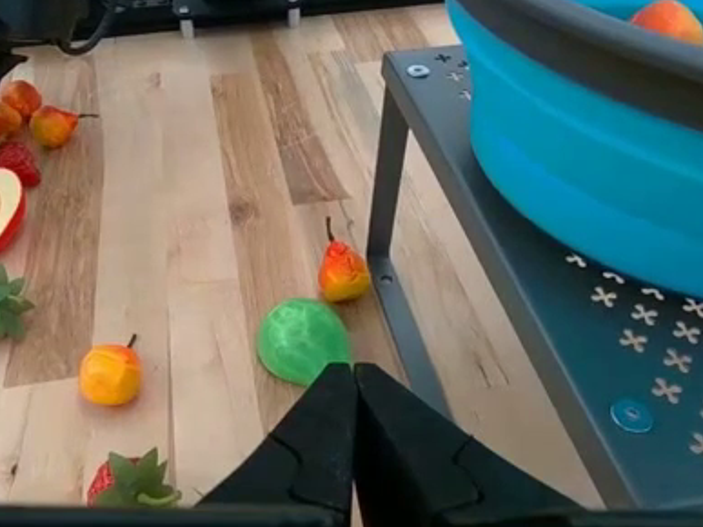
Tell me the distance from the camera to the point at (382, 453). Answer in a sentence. The camera is 0.079 metres from the point at (382, 453).
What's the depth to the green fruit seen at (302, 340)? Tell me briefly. 0.308 metres or so.
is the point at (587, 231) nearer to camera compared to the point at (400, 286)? yes
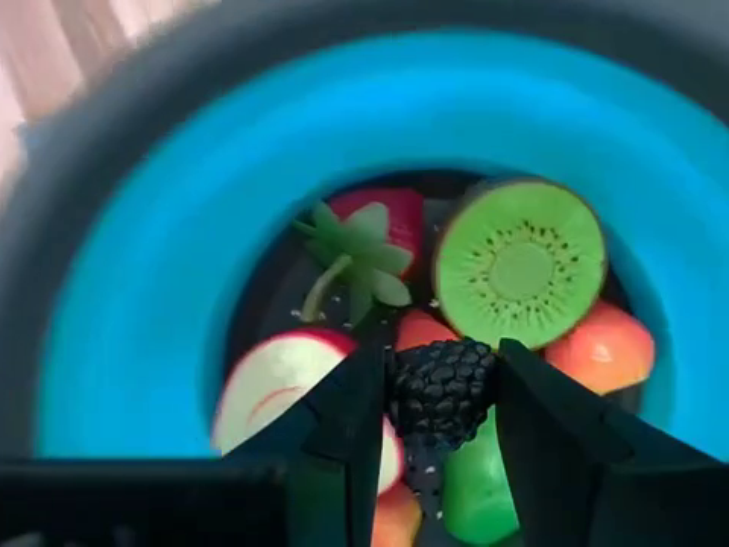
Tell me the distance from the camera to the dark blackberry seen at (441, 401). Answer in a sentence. The camera is 0.097 metres from the dark blackberry seen at (441, 401).
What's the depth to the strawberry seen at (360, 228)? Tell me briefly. 0.138 metres or so.
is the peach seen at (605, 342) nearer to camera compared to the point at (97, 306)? no
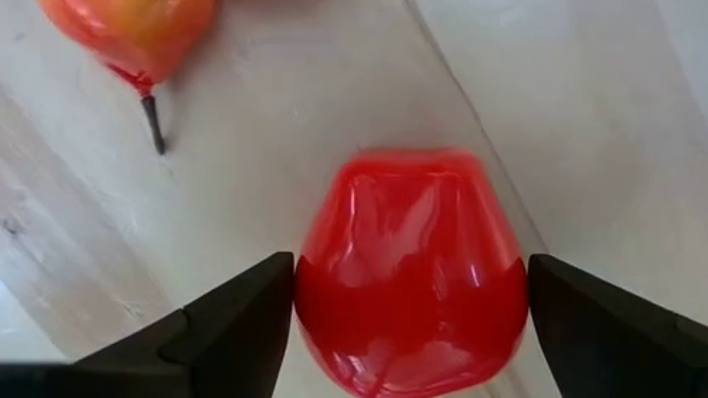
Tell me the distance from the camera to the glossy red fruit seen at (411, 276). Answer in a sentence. The camera is 0.092 metres from the glossy red fruit seen at (411, 276).
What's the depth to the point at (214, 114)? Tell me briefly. 0.112 metres or so.
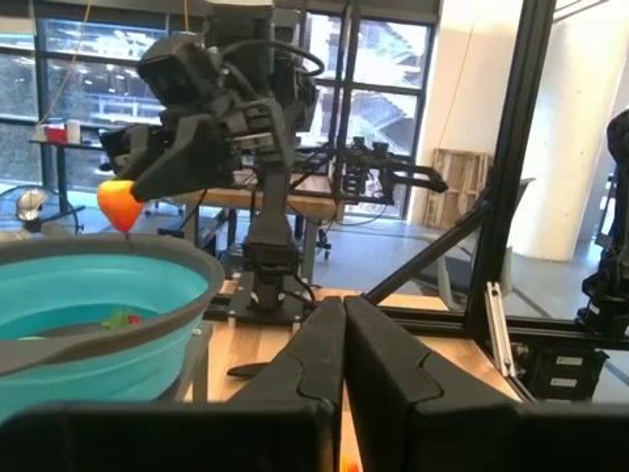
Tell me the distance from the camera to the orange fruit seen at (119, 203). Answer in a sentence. The camera is 0.288 metres from the orange fruit seen at (119, 203).
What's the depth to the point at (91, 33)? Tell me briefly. 3.677 metres or so.
